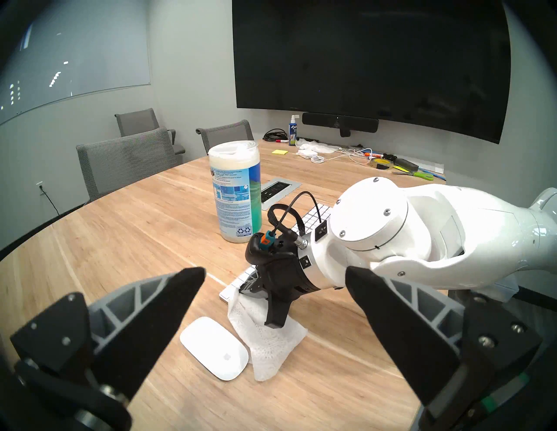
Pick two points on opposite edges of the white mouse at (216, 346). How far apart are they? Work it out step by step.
Real size ≈ 5.7 cm
Endpoints: (201, 363), (230, 332)
Size in pixels = sqrt((230 - 201)^2 + (363 - 332)^2) = 42 px
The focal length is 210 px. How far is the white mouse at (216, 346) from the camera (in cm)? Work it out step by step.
Distance from the camera = focal length * real size / size in pixels = 210 * 5.7 / 42 = 28.5 cm
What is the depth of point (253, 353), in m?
0.285
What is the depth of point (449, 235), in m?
0.180
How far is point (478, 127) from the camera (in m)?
0.852
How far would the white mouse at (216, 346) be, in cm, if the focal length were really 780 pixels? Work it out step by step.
Distance from the camera = focal length * real size / size in pixels = 780 * 5.7 / 42 = 105.9 cm
